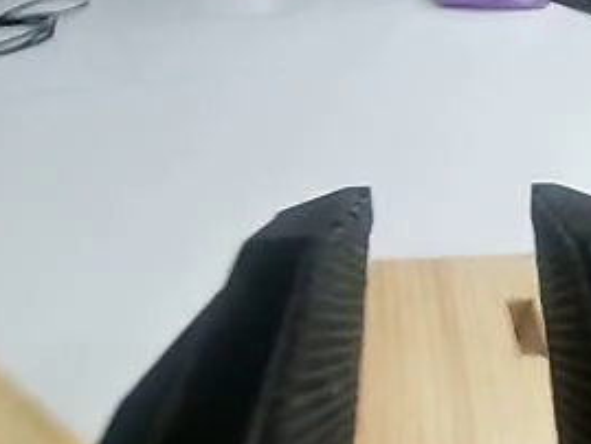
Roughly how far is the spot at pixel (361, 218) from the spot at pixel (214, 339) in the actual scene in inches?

1.2

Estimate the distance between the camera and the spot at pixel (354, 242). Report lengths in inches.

3.4

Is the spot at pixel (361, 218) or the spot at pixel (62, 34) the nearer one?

spot at pixel (361, 218)

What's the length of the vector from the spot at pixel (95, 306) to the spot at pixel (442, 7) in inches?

19.9

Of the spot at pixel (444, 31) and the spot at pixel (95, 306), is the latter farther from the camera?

No.

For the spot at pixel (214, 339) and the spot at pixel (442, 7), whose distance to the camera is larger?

spot at pixel (442, 7)

